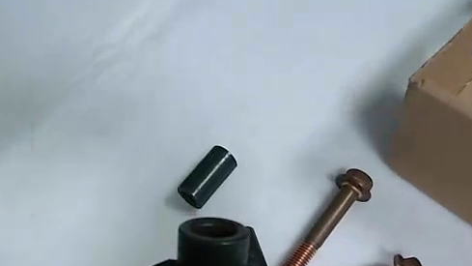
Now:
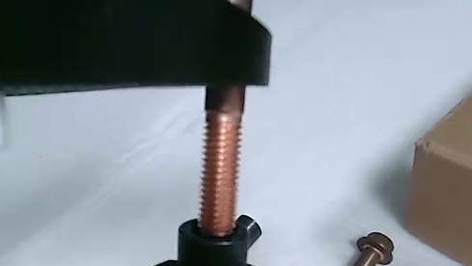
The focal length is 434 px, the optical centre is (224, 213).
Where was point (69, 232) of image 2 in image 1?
[27, 158]
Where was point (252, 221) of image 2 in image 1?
[227, 153]
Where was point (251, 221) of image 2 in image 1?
[226, 152]
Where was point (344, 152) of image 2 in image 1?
[327, 71]
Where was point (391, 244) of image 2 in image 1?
[370, 181]
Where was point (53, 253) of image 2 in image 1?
[12, 182]
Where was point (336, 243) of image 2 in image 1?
[314, 176]
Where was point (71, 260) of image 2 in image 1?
[33, 190]
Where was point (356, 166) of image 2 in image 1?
[340, 89]
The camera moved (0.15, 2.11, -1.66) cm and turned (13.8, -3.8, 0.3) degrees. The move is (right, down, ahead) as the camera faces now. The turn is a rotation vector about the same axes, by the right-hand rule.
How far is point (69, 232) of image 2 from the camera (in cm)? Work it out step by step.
Same point in image 1: (27, 158)
Lens distortion: small
Corrected for the turn = (27, 158) rotated by (-13.8, 3.8, -0.3) degrees = (61, 264)
Parallax in y = 264 - 232 = 32 px
Pixels from centre = 264 - 213 = 51 px
Depth = (focal length * move down - pixels from centre * move ahead) / parallax = (434 * 2.11 - 51 * (-1.66)) / 32 = (915.74 - (-84.66)) / 32 = 1000.4 / 32 = 31.3 cm
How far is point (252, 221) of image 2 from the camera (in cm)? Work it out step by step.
Same point in image 1: (227, 153)
Lens distortion: small
Corrected for the turn = (227, 153) rotated by (-13.8, 3.8, -0.3) degrees = (256, 258)
Parallax in y = 258 - 221 = 37 px
Pixels from centre = 258 - 213 = 45 px
Depth = (focal length * move down - pixels from centre * move ahead) / parallax = (434 * 2.11 - 45 * (-1.66)) / 37 = (915.74 - (-74.7)) / 37 = 990.44 / 37 = 26.8 cm
